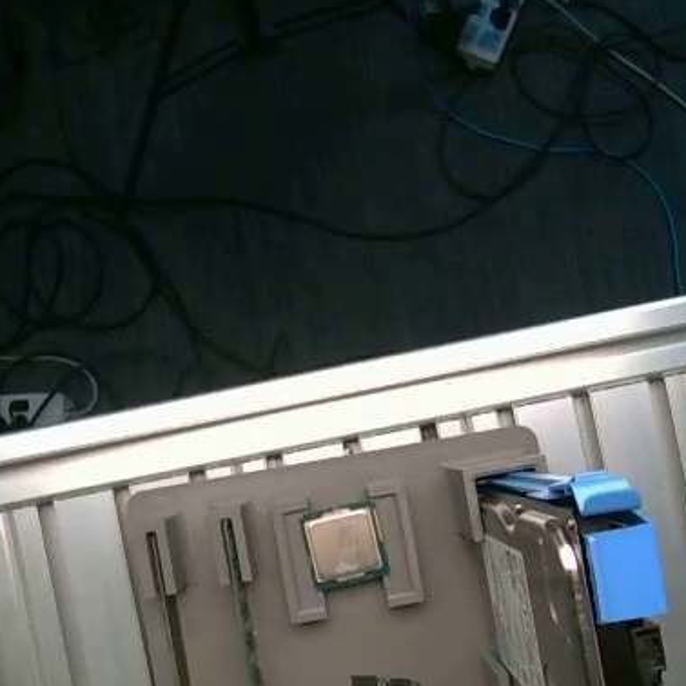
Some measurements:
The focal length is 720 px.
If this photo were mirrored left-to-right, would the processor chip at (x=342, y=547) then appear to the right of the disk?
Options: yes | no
yes

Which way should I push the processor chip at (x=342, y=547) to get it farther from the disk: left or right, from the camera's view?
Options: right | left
left

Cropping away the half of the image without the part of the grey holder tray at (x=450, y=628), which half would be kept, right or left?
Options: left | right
right

